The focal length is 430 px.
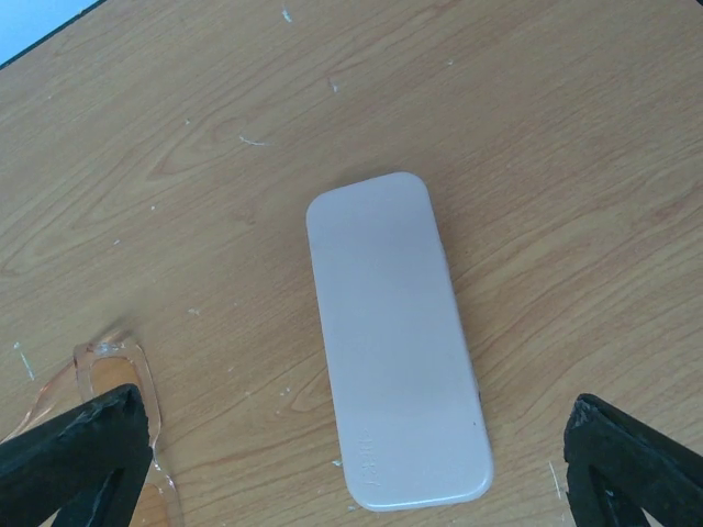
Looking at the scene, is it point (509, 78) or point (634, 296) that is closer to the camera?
point (634, 296)

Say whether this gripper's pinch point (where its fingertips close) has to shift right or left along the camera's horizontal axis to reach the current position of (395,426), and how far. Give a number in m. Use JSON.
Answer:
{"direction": "right", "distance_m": 0.019}

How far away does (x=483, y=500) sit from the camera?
0.209 m

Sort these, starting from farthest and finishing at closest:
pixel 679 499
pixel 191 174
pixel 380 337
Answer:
pixel 191 174
pixel 380 337
pixel 679 499

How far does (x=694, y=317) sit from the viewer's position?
0.679 ft

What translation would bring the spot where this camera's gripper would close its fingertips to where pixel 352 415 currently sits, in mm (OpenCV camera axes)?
(-1, 41, 110)

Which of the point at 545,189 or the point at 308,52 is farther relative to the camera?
the point at 308,52

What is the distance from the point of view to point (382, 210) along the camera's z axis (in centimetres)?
23.0

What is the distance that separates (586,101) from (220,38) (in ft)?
0.867

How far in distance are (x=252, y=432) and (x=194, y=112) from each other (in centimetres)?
22.8

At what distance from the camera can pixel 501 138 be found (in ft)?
0.835

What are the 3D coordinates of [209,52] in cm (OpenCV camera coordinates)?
(-11.0, -16.2, 32.9)

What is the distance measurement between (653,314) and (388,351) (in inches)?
5.25

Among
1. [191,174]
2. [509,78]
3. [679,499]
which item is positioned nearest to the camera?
[679,499]

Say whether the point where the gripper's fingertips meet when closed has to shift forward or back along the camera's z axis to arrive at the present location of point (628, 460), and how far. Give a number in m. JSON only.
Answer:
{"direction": "back", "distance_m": 0.024}

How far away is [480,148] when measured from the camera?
0.256 m

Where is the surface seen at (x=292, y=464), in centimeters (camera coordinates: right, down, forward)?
(-3.2, 11.2, 23.5)

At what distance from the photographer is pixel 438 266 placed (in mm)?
214

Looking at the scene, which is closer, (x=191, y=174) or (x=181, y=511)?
(x=181, y=511)

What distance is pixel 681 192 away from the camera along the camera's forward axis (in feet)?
0.730

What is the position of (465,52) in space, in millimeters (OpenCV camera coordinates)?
(74, -135, 275)

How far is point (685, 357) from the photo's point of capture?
0.204m

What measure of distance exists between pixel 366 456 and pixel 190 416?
0.388ft

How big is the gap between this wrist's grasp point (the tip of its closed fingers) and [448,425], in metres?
0.114

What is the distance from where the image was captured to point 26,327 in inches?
11.97

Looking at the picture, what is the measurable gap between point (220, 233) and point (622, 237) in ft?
0.779

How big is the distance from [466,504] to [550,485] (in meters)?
0.041
